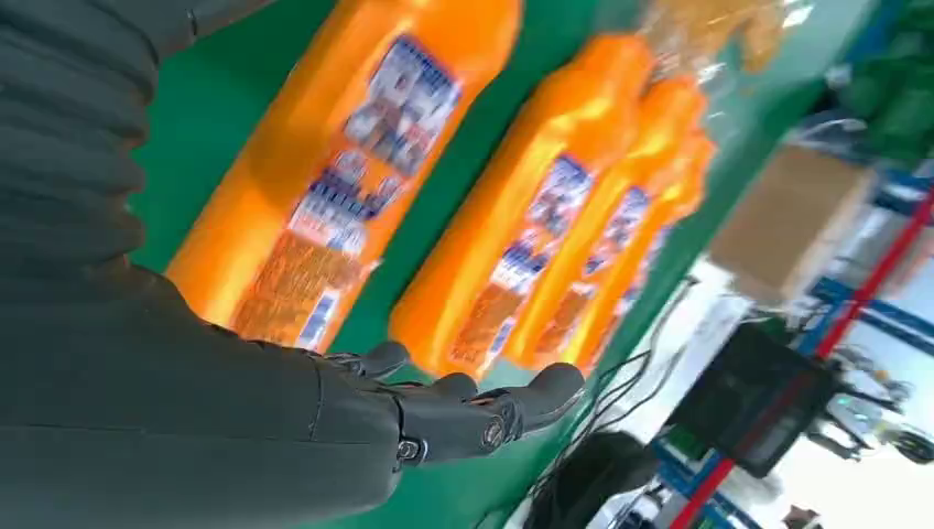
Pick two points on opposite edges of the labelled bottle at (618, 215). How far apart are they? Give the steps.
True span ≈ 27.0 cm
Edges: (531, 368), (694, 84)
Span in pixels = √((694 − 531)² + (368 − 84)²) = 327 px
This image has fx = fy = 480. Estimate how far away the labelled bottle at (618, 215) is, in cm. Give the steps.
Distance = focal length × true span / span in pixels = 480 × 27.0 / 327 = 39.6 cm
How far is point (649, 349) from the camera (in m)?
0.768
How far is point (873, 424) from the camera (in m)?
3.174
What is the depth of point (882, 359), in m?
3.274
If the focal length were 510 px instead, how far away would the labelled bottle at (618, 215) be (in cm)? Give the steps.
Distance = focal length × true span / span in pixels = 510 × 27.0 / 327 = 42.1 cm
